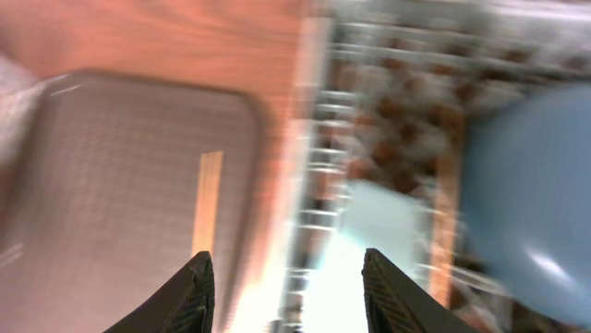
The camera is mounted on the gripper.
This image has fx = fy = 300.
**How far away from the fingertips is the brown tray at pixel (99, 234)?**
33.9 centimetres

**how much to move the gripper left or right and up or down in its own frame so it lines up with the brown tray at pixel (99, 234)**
22.6 centimetres to the left; 14.6 centimetres down

